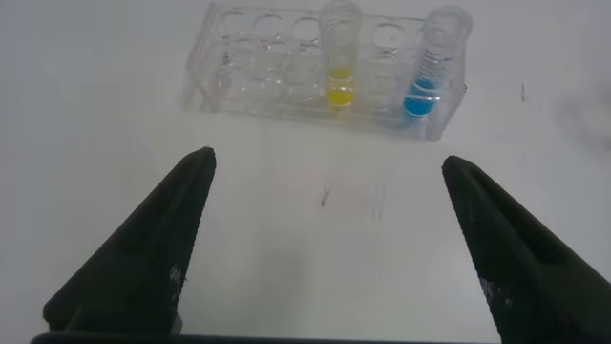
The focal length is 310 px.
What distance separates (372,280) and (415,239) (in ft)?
0.176

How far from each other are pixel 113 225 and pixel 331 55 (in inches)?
10.60

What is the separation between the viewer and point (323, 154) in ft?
1.036

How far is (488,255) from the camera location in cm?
8.7

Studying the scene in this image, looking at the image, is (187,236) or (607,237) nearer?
(187,236)

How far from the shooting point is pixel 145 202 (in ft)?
0.281

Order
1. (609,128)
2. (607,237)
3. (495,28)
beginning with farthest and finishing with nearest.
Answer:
(495,28) > (609,128) > (607,237)

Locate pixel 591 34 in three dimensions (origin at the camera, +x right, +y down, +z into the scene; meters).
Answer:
(0.311, -0.151, 0.332)

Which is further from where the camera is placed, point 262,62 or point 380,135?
point 262,62

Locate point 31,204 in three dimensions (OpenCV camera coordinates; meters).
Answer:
(-0.292, 0.032, 0.330)

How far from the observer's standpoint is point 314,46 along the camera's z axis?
32.6 centimetres

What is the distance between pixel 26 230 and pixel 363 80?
382 mm

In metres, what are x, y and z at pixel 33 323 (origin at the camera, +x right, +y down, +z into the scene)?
(-0.251, 0.138, 0.286)

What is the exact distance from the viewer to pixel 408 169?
301mm

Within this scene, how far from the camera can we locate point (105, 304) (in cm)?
6.2

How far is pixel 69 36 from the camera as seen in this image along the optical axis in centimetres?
41.4

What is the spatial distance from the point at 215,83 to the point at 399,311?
11.98 inches

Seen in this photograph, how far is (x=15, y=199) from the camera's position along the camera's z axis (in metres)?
0.335

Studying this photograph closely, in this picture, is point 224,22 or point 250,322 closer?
point 250,322

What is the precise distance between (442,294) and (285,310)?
0.439 feet

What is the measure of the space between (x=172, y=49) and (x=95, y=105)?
11.4cm

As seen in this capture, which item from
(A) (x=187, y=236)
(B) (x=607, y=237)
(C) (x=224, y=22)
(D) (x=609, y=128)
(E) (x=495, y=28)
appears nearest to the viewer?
(A) (x=187, y=236)

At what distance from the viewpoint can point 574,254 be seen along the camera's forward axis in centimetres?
7.3
